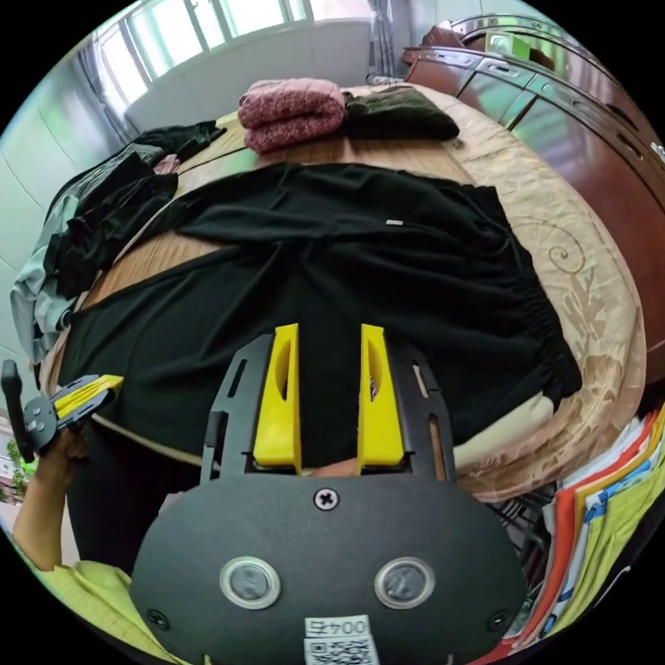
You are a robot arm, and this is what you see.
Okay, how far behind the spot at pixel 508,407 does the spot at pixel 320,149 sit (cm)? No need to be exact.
approximately 30 cm
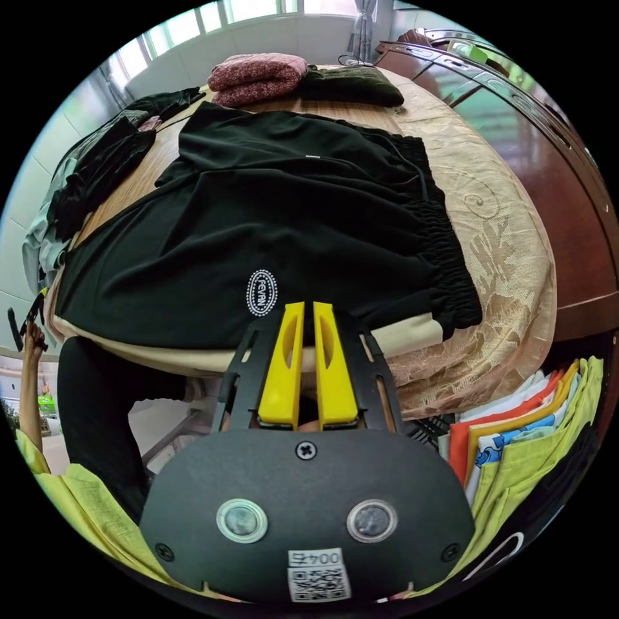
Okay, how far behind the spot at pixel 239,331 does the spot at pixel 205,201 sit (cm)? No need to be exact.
approximately 3 cm
